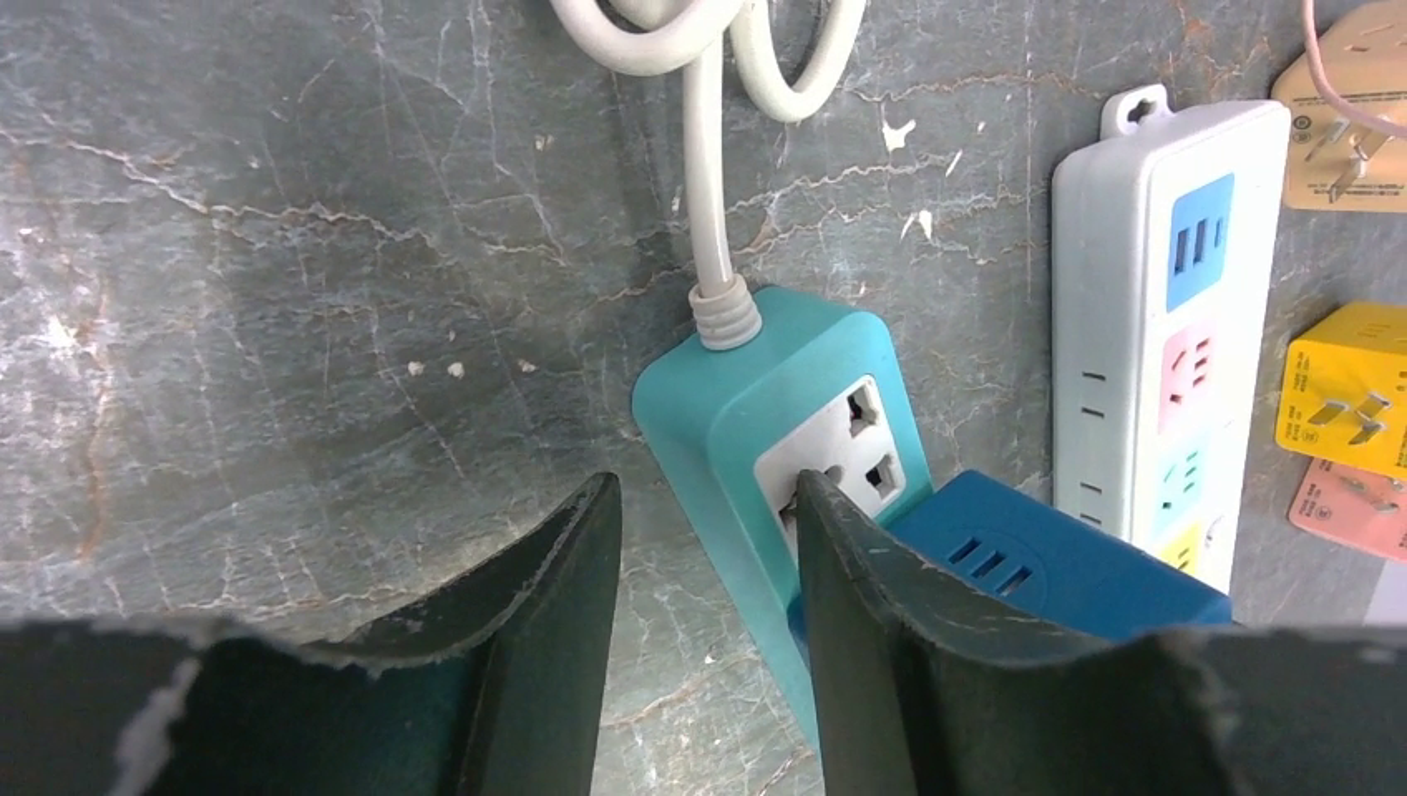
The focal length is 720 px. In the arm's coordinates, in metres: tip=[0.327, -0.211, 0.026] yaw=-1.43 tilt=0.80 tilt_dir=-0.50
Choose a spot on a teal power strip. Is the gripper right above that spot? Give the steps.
Teal power strip: at (720, 402)
Spot straight below the gripper: (705, 489)
Error right in the picture ≈ -0.004 m
Error up in the picture ≈ 0.022 m
Picture right, in the arm's axes = (cos(yaw), sin(yaw)) = (cos(-1.43), sin(-1.43)) = (0.140, -0.990)
Picture up, in the arm's axes = (-sin(yaw), cos(yaw)) = (0.990, 0.140)
Move = error right · picture right + error up · picture up = -0.004 · (0.140, -0.990) + 0.022 · (0.990, 0.140) = (0.021, 0.007) m
Goal = tip + move = (0.327, -0.211) + (0.021, 0.007) = (0.348, -0.204) m
Length of the move = √(0.021² + 0.007²) = 0.022 m
Lined up (within 0.02 m)? 0.022 ≥ 0.02, so no
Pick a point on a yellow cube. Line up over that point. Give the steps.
Yellow cube: at (1341, 423)
Spot straight below the gripper: (705, 489)
Error right in the picture ≈ 0.340 m
Error up in the picture ≈ -0.040 m (as if seen from straight overhead; perspective puts the point's pixel above the landing spot)
Picture right, in the arm's axes = (cos(yaw), sin(yaw)) = (cos(-1.43), sin(-1.43)) = (0.140, -0.990)
Picture up, in the arm's axes = (-sin(yaw), cos(yaw)) = (0.990, 0.140)
Move = error right · picture right + error up · picture up = 0.340 · (0.140, -0.990) + (-0.040) · (0.990, 0.140) = (0.008, -0.342) m
Goal = tip + move = (0.327, -0.211) + (0.008, -0.342) = (0.335, -0.553) m
Length of the move = √(0.008² + (-0.342)²) = 0.342 m
Already lined up (within 0.02 m)? 0.342 ≥ 0.02, so no
